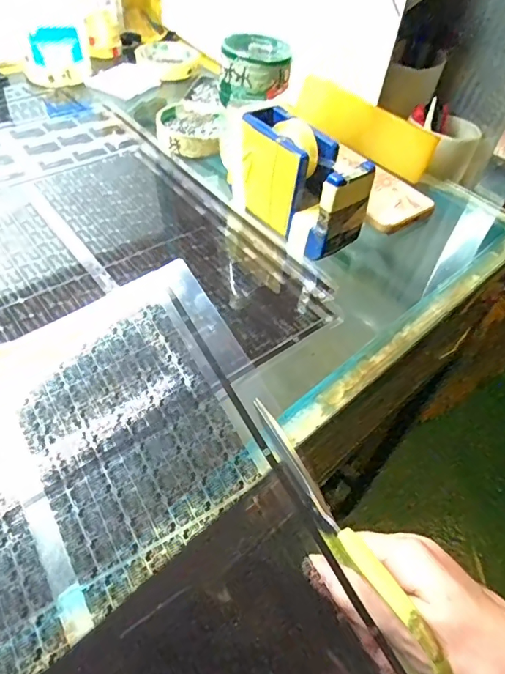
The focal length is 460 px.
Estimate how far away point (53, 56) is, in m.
0.549
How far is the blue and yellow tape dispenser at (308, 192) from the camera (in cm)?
39.4
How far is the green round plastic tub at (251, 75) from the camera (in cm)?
42.9
